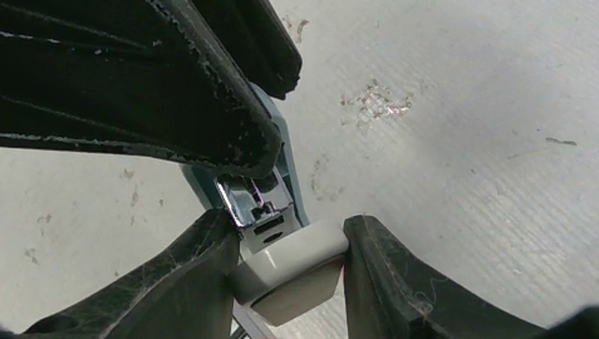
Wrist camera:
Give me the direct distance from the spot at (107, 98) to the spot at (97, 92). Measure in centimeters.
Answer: 0.2 centimeters.
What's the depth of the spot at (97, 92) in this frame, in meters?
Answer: 0.111 meters.
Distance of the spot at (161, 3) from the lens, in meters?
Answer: 0.101 meters.
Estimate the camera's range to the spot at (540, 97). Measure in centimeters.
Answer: 24.8 centimeters.
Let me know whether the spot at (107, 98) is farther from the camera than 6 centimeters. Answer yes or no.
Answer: Yes.
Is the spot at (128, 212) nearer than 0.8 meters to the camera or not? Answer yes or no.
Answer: Yes.
